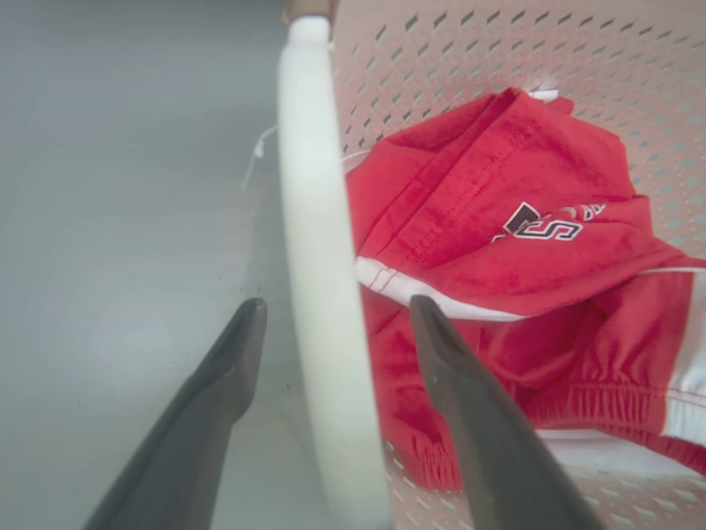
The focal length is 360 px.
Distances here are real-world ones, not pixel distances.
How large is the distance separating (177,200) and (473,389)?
0.638 ft

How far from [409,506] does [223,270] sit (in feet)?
0.501

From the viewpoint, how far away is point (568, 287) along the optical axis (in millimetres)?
162

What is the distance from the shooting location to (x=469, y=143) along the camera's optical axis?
0.187 m

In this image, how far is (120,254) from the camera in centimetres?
19.6

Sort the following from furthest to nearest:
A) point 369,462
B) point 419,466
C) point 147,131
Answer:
point 147,131 > point 419,466 > point 369,462

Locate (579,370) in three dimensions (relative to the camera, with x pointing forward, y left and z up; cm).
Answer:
(15.4, -9.9, -4.6)

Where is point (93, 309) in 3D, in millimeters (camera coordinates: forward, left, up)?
(189, 141, -24)

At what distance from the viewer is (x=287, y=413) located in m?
0.207

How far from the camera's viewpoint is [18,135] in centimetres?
19.0

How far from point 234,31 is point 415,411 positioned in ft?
0.812

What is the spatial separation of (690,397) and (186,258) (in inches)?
9.35

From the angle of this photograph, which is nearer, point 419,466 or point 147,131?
point 419,466

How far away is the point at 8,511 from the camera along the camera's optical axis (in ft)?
0.549

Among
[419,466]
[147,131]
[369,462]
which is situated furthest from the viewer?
[147,131]

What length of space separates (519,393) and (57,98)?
29.5 cm

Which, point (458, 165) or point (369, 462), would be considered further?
point (458, 165)

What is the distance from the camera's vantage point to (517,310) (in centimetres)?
16.1

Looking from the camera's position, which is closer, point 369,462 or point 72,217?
point 369,462

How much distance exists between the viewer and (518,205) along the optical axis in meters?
0.184

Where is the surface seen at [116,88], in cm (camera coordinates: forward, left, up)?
(20.5, 13.7, 10.2)

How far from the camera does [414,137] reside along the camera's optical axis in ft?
0.684

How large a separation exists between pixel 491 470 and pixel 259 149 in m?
0.208
